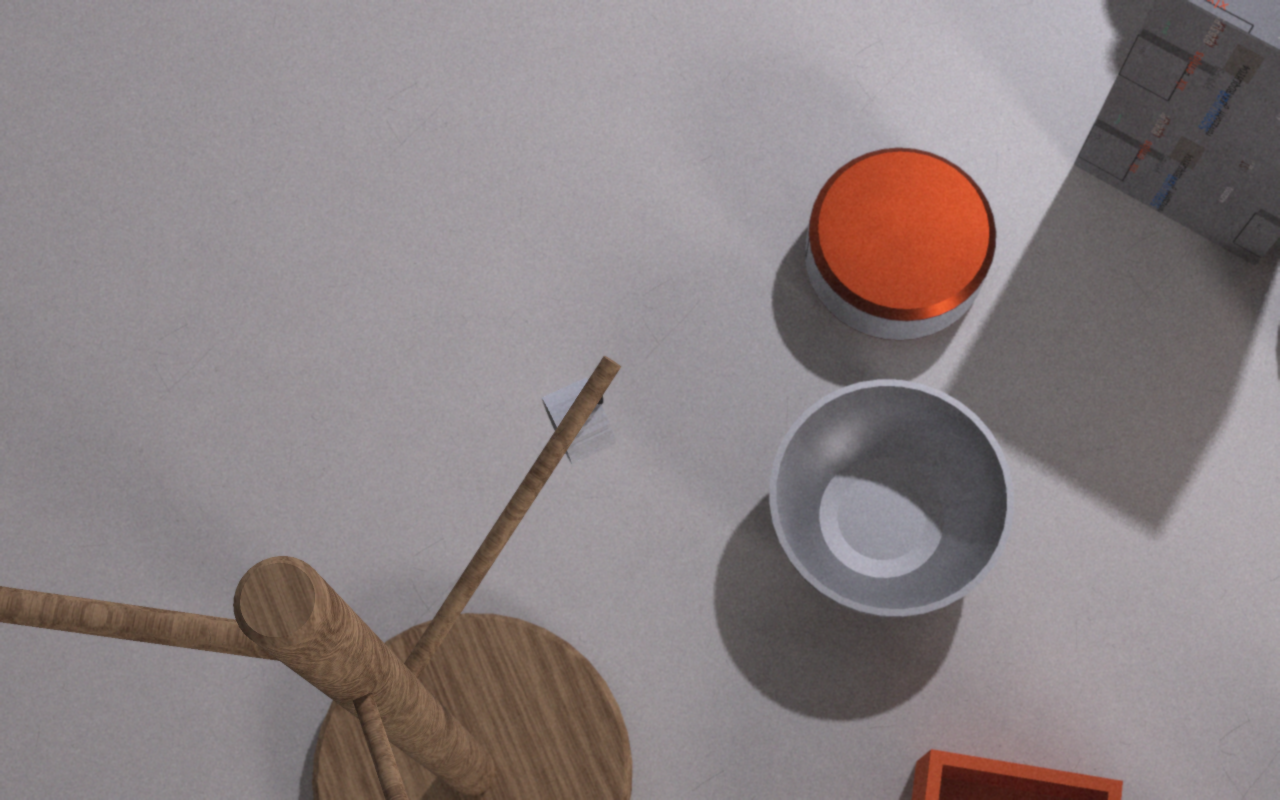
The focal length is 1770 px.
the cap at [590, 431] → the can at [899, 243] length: 12 inches
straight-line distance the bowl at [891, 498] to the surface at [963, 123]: 8 inches
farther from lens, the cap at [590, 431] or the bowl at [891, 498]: The bowl
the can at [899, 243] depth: 31 inches
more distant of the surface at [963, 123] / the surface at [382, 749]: The surface at [963, 123]
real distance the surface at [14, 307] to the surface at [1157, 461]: 21 inches
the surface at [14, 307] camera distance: 33 inches
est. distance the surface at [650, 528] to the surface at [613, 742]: 4 inches
